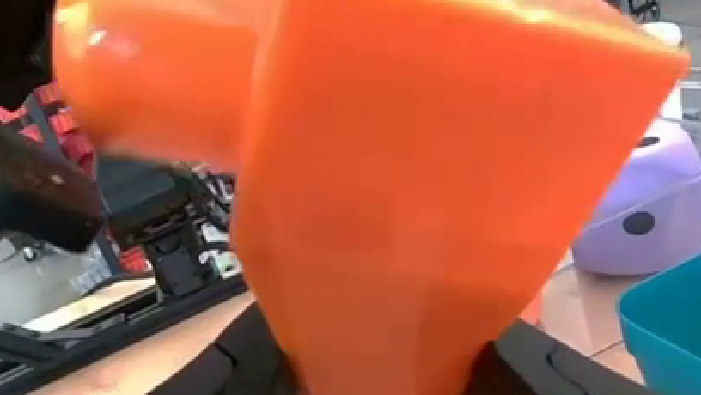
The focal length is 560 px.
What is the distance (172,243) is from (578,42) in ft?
1.632

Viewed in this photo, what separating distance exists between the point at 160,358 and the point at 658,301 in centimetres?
39.2

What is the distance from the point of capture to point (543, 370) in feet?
0.220

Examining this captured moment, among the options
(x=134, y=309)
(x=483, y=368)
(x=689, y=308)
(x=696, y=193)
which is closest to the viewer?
(x=483, y=368)

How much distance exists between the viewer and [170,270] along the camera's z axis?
0.515 metres

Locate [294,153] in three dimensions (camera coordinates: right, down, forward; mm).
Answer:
(-6, -5, 57)

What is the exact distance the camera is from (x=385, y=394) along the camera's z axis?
0.265ft

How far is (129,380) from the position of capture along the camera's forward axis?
1.517 ft

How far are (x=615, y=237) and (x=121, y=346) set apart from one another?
429mm

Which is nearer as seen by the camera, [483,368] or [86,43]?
[86,43]

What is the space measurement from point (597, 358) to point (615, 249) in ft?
0.246

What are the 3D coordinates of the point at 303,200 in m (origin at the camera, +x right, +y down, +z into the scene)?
(-0.005, 0.000, 0.060)

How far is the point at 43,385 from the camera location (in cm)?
49.2

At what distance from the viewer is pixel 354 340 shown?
0.073 meters

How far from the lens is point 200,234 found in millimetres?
543

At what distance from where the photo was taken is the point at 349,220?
0.205 feet

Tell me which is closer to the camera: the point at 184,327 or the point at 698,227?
the point at 698,227

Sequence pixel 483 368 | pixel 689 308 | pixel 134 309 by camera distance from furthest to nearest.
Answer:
pixel 134 309
pixel 689 308
pixel 483 368

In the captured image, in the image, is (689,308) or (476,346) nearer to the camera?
(476,346)

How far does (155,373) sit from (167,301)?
88mm

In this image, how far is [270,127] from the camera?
2.18 inches

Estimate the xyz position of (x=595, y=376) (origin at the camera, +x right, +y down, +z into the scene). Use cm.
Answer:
(2.8, 2.1, 6.5)
